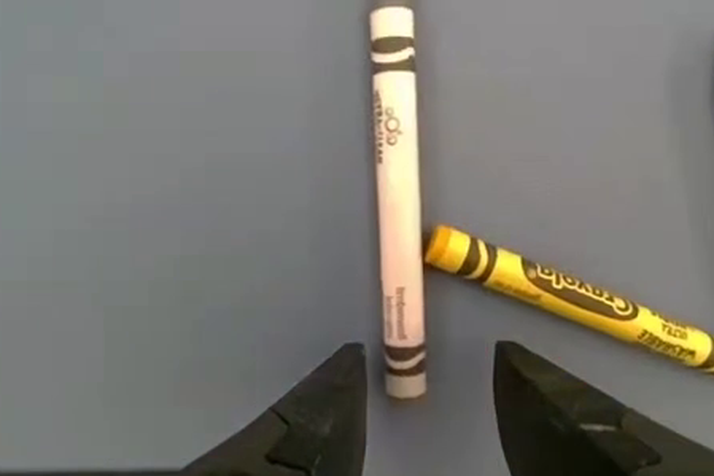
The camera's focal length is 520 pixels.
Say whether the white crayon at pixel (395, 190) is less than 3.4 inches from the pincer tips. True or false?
true
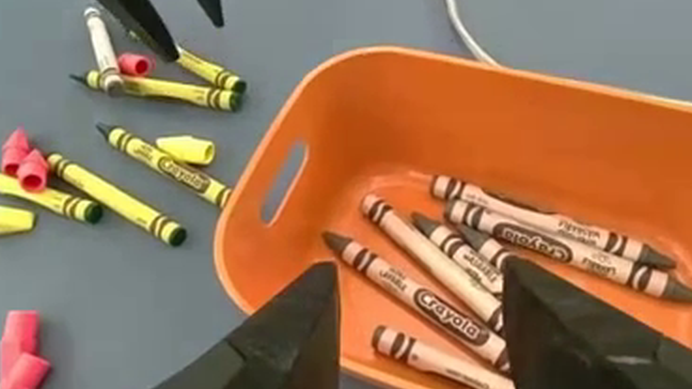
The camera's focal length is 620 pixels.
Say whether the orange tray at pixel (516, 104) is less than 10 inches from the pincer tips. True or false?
true
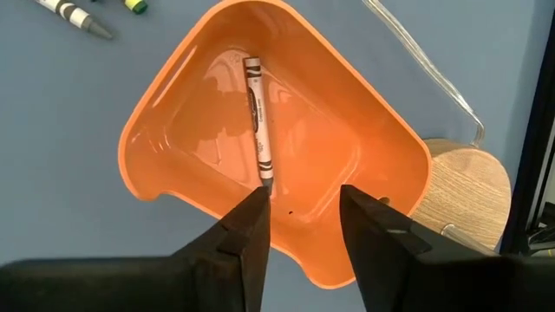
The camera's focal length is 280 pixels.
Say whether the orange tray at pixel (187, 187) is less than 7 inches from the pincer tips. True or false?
true
